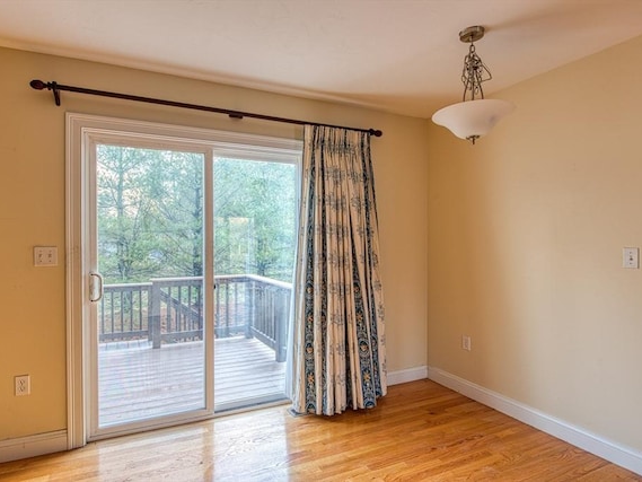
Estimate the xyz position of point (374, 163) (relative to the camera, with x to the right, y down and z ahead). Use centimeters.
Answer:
(47, -69, 337)

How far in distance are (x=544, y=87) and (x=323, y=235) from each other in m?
1.86

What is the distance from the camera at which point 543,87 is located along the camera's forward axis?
269 centimetres

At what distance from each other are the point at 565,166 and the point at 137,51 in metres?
2.86

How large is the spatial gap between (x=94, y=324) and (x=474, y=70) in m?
2.86

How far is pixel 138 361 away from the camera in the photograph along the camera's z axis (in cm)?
259

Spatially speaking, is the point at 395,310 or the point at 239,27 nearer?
the point at 239,27

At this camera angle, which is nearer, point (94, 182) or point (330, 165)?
point (94, 182)

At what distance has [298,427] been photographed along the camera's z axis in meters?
2.66

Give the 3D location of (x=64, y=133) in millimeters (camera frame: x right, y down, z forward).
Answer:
(-1603, -670, 2276)

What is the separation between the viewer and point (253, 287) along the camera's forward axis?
116 inches

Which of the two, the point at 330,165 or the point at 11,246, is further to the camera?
the point at 330,165

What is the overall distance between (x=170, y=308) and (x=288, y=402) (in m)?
1.21

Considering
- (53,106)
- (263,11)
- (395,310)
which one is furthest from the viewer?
(395,310)

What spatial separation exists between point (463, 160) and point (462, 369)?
1820 mm

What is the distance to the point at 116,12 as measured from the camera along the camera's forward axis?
6.14 feet

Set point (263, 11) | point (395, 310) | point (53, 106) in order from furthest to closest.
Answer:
1. point (395, 310)
2. point (53, 106)
3. point (263, 11)

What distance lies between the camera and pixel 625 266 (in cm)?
228

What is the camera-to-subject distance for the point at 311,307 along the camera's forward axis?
287 cm

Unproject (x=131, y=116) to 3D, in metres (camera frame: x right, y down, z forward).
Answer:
(-1.27, -0.83, 2.45)

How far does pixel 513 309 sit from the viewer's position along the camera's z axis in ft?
9.56

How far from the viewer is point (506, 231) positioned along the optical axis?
2.97 meters

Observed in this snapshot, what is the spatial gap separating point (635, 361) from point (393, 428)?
152 centimetres
